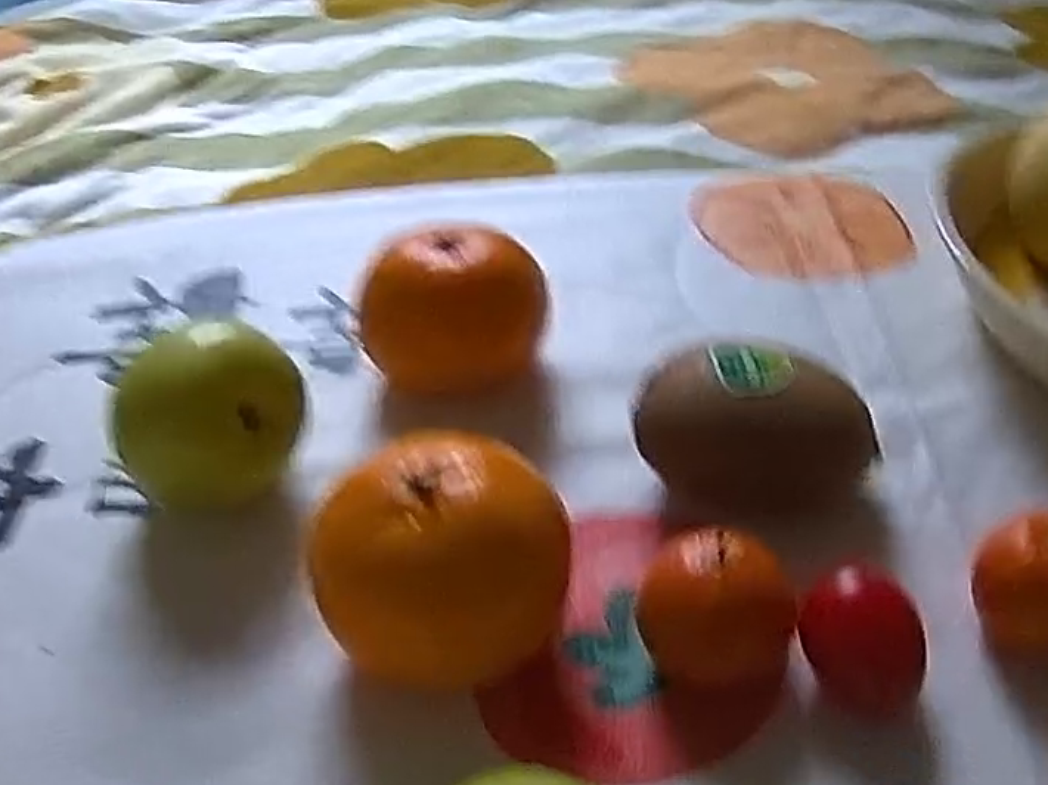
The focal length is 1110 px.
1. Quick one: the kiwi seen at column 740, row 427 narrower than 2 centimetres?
no
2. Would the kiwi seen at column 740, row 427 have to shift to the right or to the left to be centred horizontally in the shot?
left
